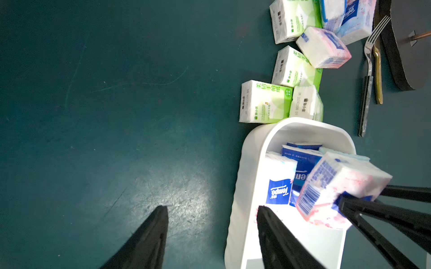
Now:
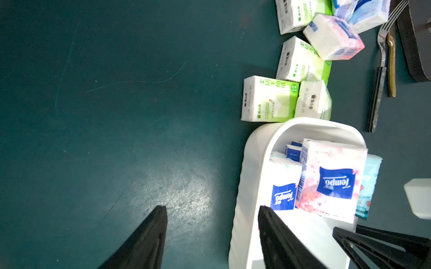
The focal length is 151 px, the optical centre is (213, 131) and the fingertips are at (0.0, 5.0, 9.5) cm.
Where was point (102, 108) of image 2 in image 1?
[109, 107]
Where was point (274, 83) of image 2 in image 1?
[270, 88]
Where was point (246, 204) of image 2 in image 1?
[243, 199]
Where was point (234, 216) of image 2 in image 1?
[231, 212]
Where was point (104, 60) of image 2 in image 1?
[113, 63]
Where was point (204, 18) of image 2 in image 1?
[205, 27]
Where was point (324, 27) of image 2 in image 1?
[314, 38]
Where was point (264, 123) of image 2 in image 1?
[260, 124]
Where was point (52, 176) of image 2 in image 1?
[59, 171]
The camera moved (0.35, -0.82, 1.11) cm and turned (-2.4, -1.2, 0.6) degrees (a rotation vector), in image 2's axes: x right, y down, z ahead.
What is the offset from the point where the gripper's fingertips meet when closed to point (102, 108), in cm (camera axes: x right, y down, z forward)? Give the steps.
Same point in image 1: (109, 107)
Lens distortion: small
With the camera's turn undone = (109, 107) rotated by (2.4, 1.2, -0.6) degrees = (113, 102)
Shift in x = 113 - 102 = 11 px
Pixels from centre = 113 - 213 = -100 px
Depth = (focal length * move right - pixels from centre * move ahead) / shift = (151 * 0.35 - (-100) * 1.11) / 11 = (52.85 - (-111)) / 11 = 163.85 / 11 = 14.9 cm
Right of the camera ~ -11.0 cm
Down from the camera ~ -2.1 cm
From the fingertips = (right, down, depth) - fingertips = (-11.0, -2.1, 14.9) - (0.0, 5.0, 9.5) = (-11.0, -7.1, 5.4) cm
Between the fingers? no
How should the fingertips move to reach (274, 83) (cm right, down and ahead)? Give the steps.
Same point in image 1: (270, 88)
Lens distortion: small
With the camera's turn undone = (270, 88) rotated by (2.4, 1.2, -0.6) degrees = (274, 80)
Shift in y = 80 - 83 = -3 px, too small to triangulate
Depth by eye ~ 18.9 cm
Right of the camera ~ 7.7 cm
Down from the camera ~ -5.5 cm
From the fingertips = (right, down, depth) - fingertips = (7.7, -5.5, 18.9) - (0.0, 5.0, 9.5) = (7.7, -10.5, 9.4) cm
Between the fingers? no
